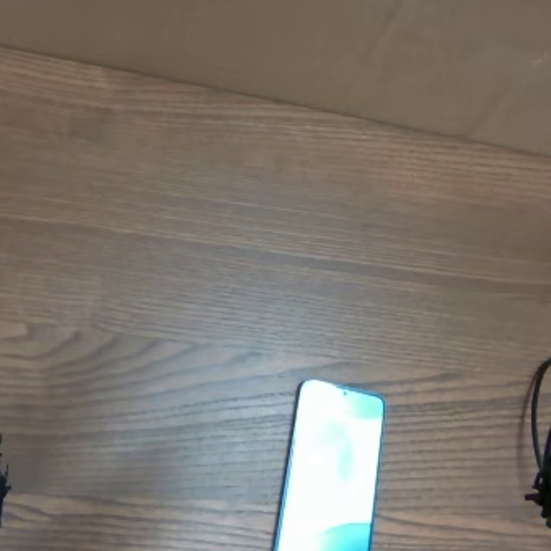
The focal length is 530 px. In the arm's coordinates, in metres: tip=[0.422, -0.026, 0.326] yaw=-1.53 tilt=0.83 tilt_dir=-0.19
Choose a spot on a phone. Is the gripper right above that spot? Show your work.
Phone: pixel (325, 533)
Going straight down, the gripper lands at: (150, 468)
Gap right in the picture ≈ 0.136 m
Gap up in the picture ≈ -0.047 m
Picture right, in the arm's axes = (cos(yaw), sin(yaw)) = (cos(-1.53), sin(-1.53)) = (0.041, -0.999)
Picture up, in the arm's axes = (-sin(yaw), cos(yaw)) = (0.999, 0.041)
Move = gap right · picture right + gap up · picture up = 0.136 · (0.041, -0.999) + (-0.047) · (0.999, 0.041) = (-0.041, -0.138) m
New position = tip + move = (0.422, -0.026) + (-0.041, -0.138) = (0.381, -0.164) m
Distance to move = √((-0.041)² + (-0.138)²) = 0.144 m
Lined up (within 0.02 m)? 0.144 ≥ 0.02, so no
